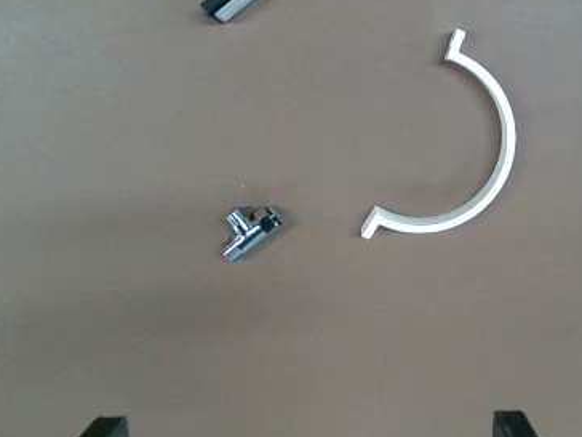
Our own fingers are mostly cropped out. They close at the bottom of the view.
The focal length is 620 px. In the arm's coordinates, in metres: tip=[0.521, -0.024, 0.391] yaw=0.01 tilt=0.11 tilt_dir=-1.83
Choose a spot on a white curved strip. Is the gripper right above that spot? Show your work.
White curved strip: at (382, 218)
Going straight down, the gripper lands at: (355, 176)
Error right in the image ≈ 0.024 m
Error up in the image ≈ -0.036 m
Image right, in the arm's axes = (cos(yaw), sin(yaw)) = (cos(0.01), sin(0.01)) = (1.000, 0.010)
Image up, in the arm's axes = (-sin(yaw), cos(yaw)) = (-0.010, 1.000)
Move = error right × image right + error up × image up = 0.024 × (1.000, 0.010) + (-0.036) × (-0.010, 1.000) = (0.024, -0.036) m
Goal = tip + move = (0.521, -0.024) + (0.024, -0.036) = (0.545, -0.060) m
Distance to move = √(0.024² + (-0.036)²) = 0.043 m
Lined up (within 0.02 m)? 0.043 ≥ 0.02, so no
